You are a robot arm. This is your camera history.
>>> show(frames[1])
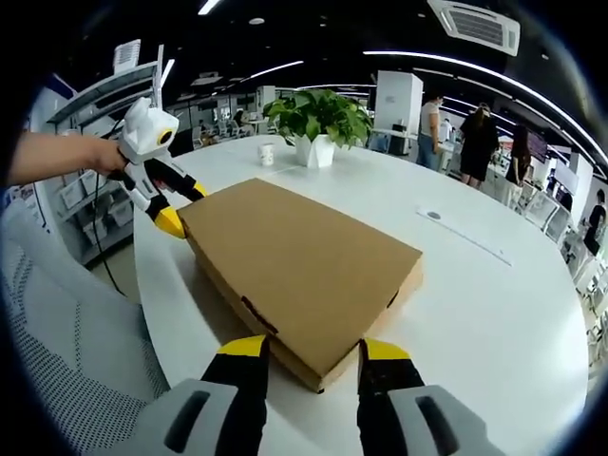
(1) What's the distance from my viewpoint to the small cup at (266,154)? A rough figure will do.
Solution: 0.71 m.
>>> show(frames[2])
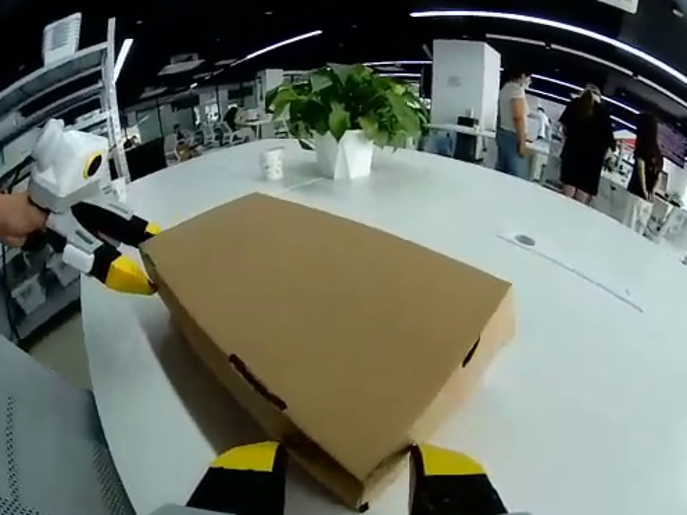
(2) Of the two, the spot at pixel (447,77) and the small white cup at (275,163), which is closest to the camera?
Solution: The small white cup at (275,163).
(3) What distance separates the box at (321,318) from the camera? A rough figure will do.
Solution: 0.14 m.
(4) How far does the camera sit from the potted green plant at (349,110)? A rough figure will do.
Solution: 0.60 m.
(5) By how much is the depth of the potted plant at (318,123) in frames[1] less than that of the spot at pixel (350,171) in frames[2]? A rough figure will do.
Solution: 0.19 m.
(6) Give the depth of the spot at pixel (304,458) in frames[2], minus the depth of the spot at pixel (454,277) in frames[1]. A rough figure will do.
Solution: -0.18 m.
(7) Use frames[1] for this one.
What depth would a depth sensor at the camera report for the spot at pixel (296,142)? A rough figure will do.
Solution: 0.67 m.
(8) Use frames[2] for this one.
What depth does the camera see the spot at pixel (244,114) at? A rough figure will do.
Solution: 5.15 m.
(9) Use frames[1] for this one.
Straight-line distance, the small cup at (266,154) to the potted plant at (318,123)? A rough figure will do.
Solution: 0.27 m.
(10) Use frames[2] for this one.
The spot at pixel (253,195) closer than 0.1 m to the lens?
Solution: No.
